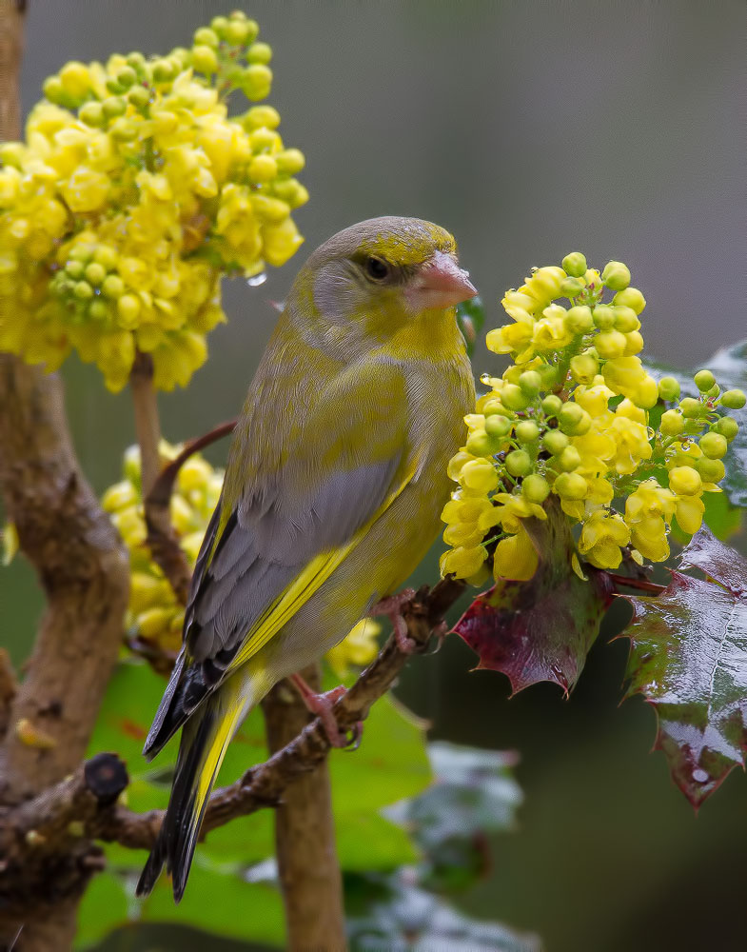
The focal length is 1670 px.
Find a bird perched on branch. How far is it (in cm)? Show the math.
Position in the image: (319, 493)
Opposite edges: (143, 893), (428, 222)
Size in pixels = √((428 - 143)² + (893 - 222)²) = 729 px
Actual size ≈ 14.0 cm
Depth = focal length × actual size / size in pixels = 1670 × 14.0 / 729 = 32.1 cm
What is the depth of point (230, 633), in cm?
30.7
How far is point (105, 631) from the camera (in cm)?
34.1
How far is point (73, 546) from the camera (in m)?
0.337
